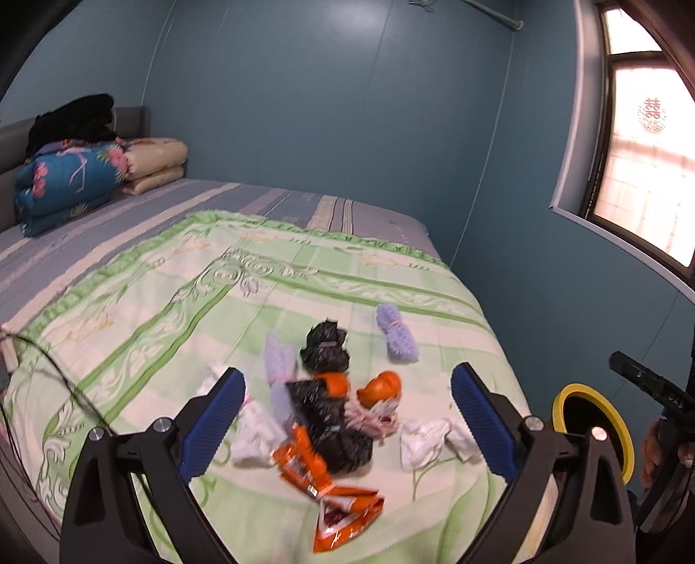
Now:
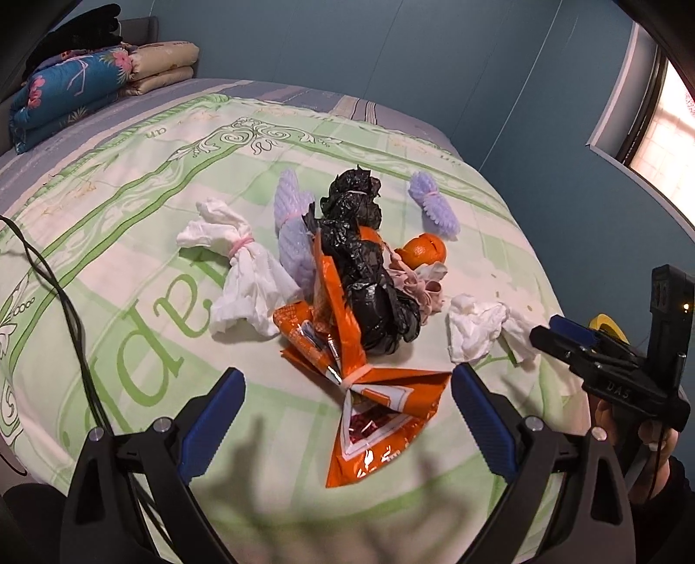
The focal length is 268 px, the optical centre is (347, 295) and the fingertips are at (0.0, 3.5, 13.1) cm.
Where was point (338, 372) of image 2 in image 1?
[314, 488]
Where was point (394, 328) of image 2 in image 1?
[349, 460]
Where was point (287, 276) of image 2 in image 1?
[278, 428]
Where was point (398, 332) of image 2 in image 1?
[353, 462]
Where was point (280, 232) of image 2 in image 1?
[271, 388]
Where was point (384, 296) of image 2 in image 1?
[340, 444]
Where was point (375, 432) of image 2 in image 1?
[340, 521]
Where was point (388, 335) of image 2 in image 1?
[348, 462]
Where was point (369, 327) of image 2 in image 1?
[333, 461]
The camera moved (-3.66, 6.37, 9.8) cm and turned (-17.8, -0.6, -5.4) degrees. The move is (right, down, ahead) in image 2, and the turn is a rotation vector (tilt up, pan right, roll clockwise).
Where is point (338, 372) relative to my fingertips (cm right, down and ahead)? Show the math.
In image 1: (314, 488)
Lens distortion: too large to triangulate
Depth: about 14.7 cm
Right of the camera: about -0.5 cm
Down from the camera: about 4.4 cm
From the fingertips = (right, down, depth) - fingertips = (-0.5, 4.4, 14.7) - (0.0, 3.5, 13.1) = (-0.5, 0.9, 1.6) cm
Is that point where the fingertips would close? maybe
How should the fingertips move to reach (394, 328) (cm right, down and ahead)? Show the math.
In image 1: (349, 460)
Lens distortion: large, but it mostly cancels out here
With the camera's turn undone = (349, 460) rotated by (17.8, 0.6, 5.4) degrees = (341, 361)
Parallax in x = 341 - 394 = -53 px
Pixels from centre = 341 - 347 = -6 px
Depth = (focal length * move right - pixels from centre * move ahead) / parallax = (268 * (-3.66) - (-6) * 9.8) / (-53) = (-980.88 - (-58.8)) / (-53) = -922.08 / (-53) = 17.4 cm
Right of the camera = (x - centre x) * depth / focal length = (394 - 347) * 17.4 / 268 = 3.1 cm
Down from the camera = (y - centre y) * depth / focal length = (328 - 295) * 17.4 / 268 = 2.1 cm
From the fingertips = (right, down, depth) - fingertips = (3.1, 2.1, 17.4) - (0.0, 3.5, 13.1) = (3.1, -1.4, 4.3) cm
Is that point where the fingertips would close? no
